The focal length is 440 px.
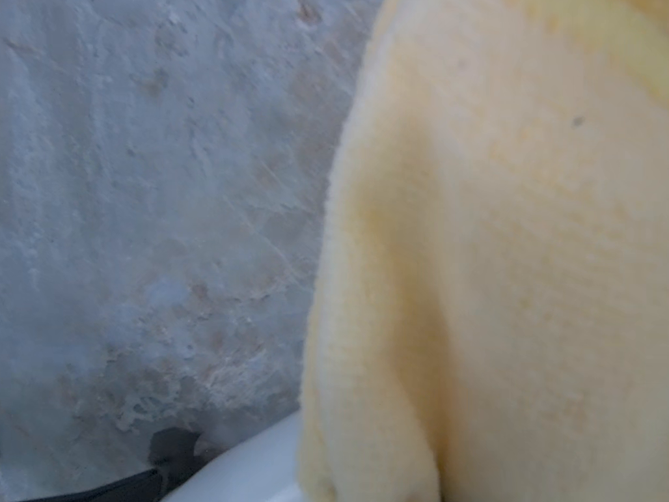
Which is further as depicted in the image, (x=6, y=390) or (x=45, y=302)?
(x=6, y=390)

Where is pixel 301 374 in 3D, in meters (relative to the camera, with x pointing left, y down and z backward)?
(0.008, 0.032, -0.127)

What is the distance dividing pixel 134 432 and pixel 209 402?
3.4 cm

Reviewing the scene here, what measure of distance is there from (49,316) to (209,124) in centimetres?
8.7

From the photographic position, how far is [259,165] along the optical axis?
0.12m

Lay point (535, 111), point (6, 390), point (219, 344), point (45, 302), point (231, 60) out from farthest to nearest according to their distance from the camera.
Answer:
point (6, 390)
point (45, 302)
point (219, 344)
point (231, 60)
point (535, 111)

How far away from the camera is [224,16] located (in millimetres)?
109

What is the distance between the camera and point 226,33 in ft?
0.36

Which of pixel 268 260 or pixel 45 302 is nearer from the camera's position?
pixel 268 260

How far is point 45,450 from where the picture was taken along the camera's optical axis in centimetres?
18.0

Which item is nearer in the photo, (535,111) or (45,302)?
(535,111)

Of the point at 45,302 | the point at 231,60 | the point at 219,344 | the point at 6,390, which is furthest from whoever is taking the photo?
the point at 6,390

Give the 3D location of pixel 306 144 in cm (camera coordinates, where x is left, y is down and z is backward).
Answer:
(0.6, -2.4, -10.9)

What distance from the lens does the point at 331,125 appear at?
0.10m

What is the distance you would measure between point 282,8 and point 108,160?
64mm

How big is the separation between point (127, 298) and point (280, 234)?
56 millimetres

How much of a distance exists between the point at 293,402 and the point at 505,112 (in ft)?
0.33

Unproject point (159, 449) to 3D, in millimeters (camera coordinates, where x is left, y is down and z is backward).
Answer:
(50, 55, -141)

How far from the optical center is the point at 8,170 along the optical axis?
149mm

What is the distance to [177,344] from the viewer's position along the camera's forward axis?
142 mm

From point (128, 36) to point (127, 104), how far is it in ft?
0.05

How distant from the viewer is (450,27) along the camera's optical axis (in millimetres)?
62

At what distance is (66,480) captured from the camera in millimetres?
179
